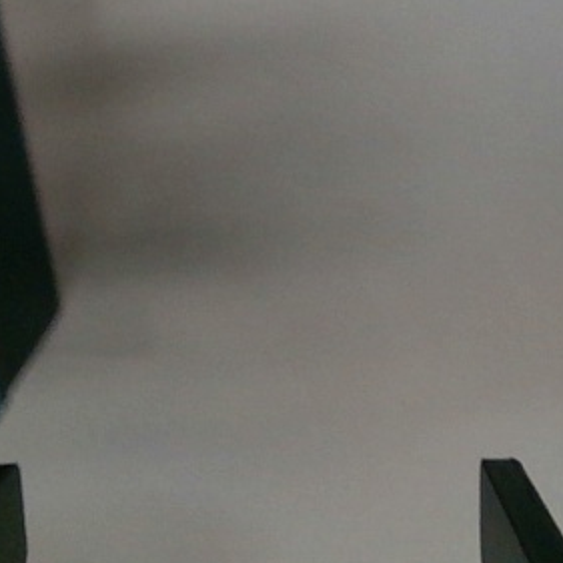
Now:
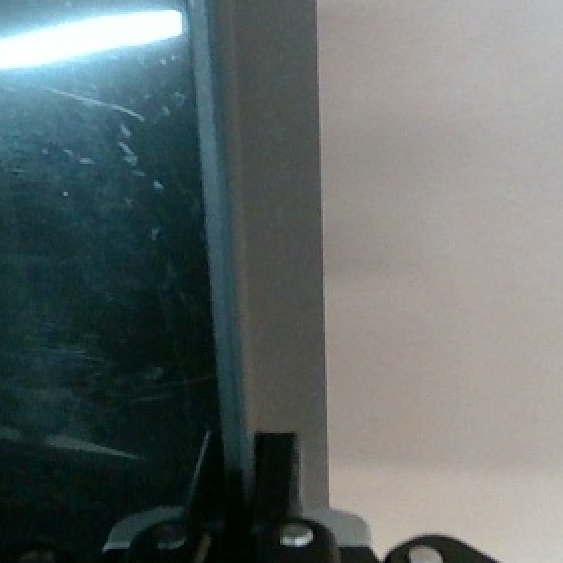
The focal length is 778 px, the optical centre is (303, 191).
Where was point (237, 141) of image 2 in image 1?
moved
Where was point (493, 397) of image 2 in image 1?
out of view
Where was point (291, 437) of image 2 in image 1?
on the gripper
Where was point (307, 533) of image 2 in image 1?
on the gripper
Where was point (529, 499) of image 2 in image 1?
out of view
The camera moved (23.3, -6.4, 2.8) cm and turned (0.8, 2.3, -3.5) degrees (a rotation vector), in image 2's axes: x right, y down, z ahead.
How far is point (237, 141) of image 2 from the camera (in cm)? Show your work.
Same point in image 1: it moved, so can't triangulate
Depth ≈ 12.2 cm
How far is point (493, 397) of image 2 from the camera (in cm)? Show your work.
Same point in image 1: out of view, so can't triangulate
Depth ≈ 38.1 cm
